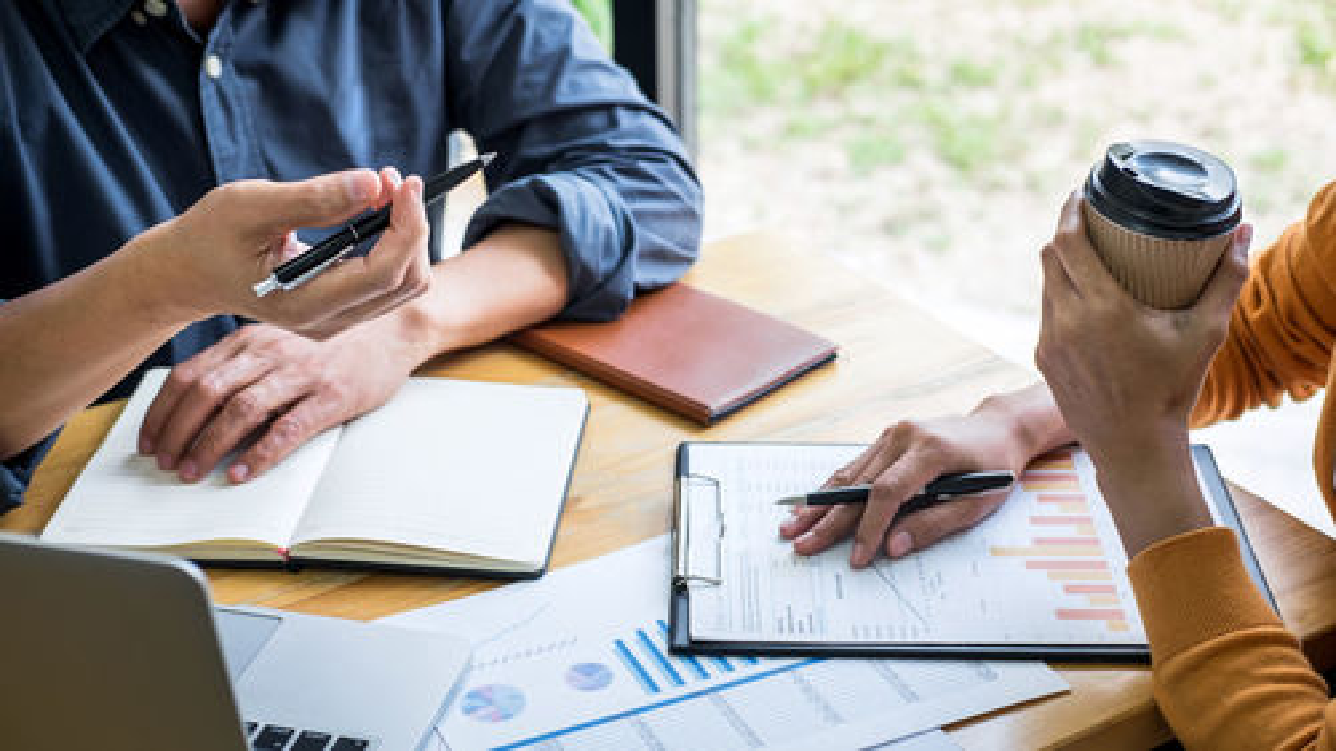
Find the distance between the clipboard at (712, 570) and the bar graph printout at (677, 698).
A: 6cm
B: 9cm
B
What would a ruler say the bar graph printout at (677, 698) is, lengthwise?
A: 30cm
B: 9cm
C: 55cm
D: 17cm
A
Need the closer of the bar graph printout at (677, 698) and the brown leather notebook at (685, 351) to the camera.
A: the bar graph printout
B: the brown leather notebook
A
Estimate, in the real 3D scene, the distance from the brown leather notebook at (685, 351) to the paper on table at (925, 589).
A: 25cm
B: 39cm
A
